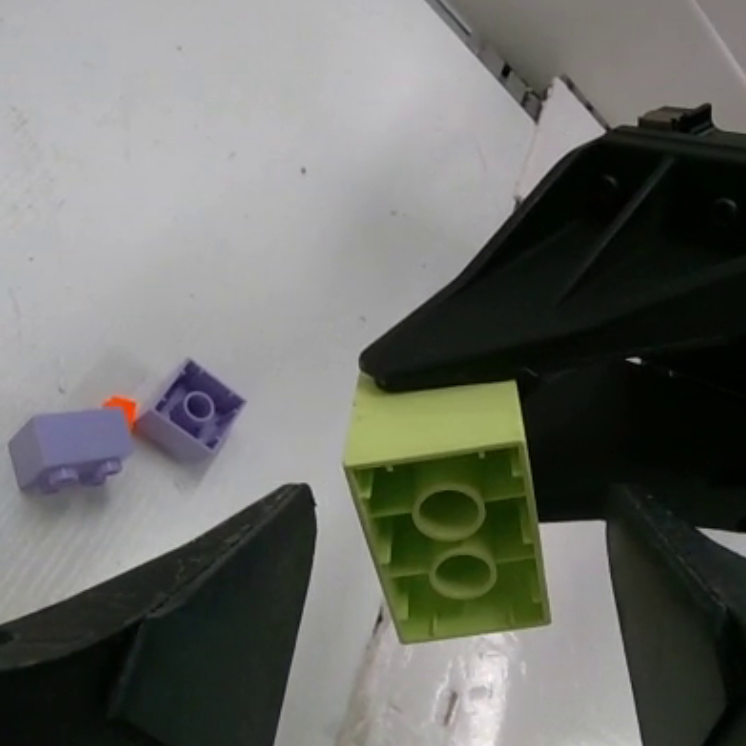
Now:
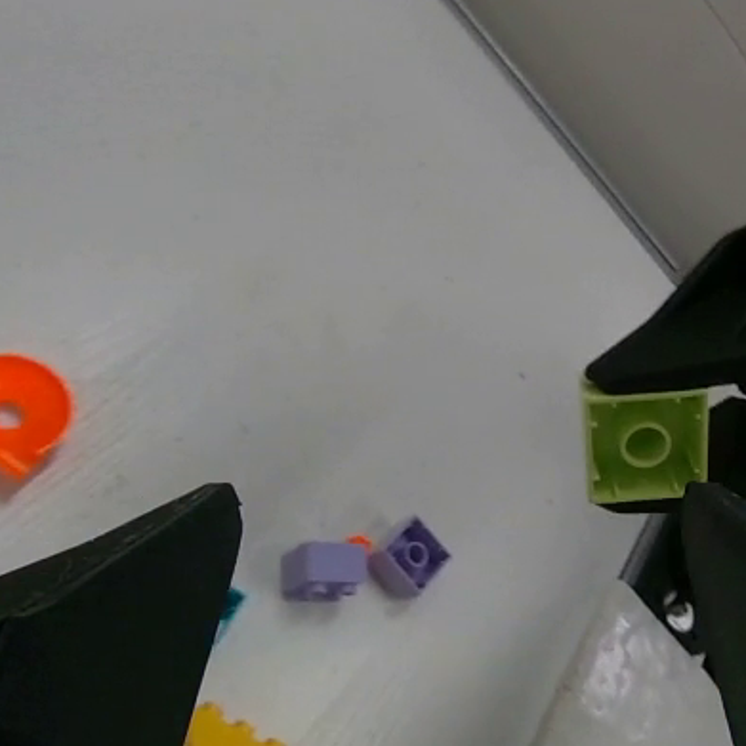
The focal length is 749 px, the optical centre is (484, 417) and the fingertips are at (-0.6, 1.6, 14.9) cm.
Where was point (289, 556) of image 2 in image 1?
[16, 440]
